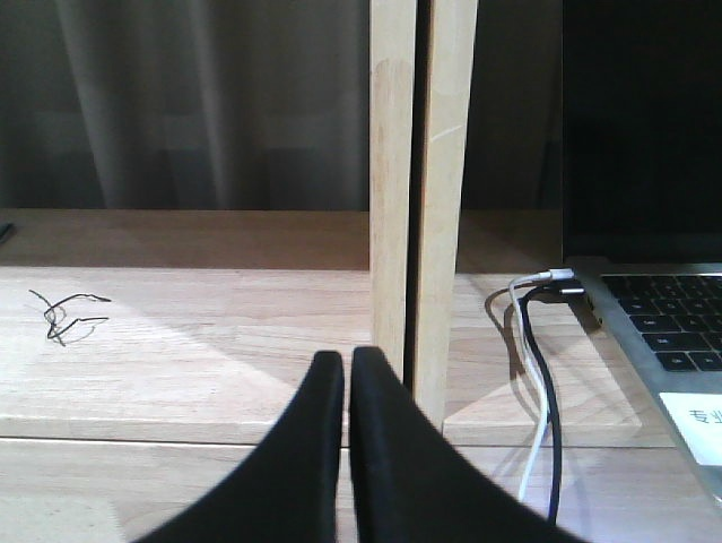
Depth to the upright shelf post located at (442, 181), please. 254 millimeters
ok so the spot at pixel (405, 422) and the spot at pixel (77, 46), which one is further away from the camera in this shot The spot at pixel (77, 46)
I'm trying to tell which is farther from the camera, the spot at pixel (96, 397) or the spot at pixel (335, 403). The spot at pixel (96, 397)
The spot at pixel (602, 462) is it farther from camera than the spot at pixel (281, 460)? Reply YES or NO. YES
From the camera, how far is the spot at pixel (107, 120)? 625 millimeters
